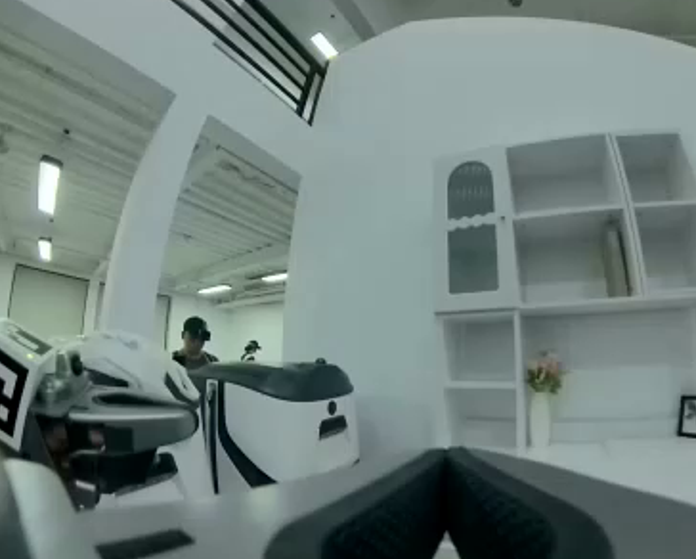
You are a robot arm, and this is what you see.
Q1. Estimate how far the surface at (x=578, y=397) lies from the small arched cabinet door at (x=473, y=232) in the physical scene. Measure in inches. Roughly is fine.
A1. About 29 inches

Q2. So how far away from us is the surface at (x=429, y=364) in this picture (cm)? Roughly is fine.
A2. About 120 centimetres

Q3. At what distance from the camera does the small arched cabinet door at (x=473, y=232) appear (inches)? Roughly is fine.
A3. About 37 inches

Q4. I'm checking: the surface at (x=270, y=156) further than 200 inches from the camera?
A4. Nope

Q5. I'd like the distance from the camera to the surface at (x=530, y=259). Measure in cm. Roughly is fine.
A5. About 101 centimetres

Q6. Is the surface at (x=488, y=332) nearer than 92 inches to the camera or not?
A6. Yep

